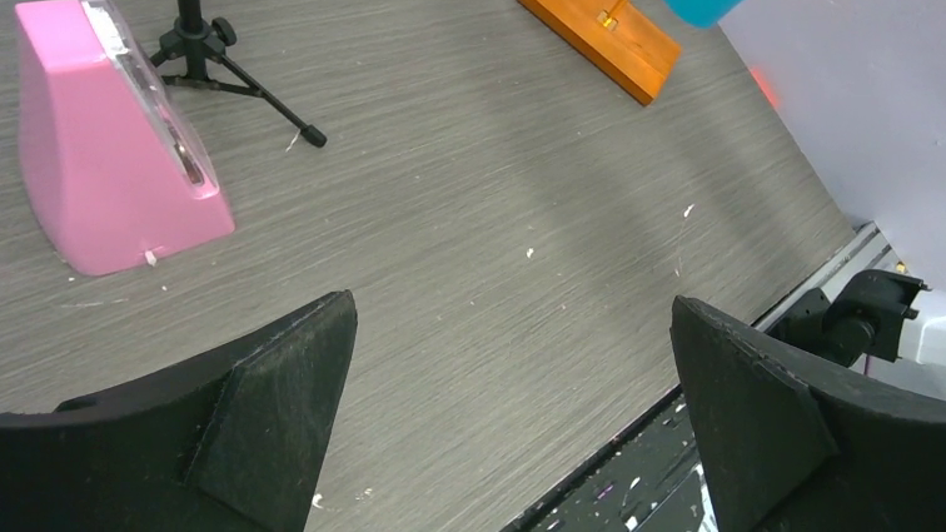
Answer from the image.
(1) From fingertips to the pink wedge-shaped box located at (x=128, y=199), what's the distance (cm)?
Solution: 29.9
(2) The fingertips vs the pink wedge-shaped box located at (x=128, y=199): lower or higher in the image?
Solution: lower
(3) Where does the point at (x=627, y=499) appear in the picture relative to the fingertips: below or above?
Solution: below
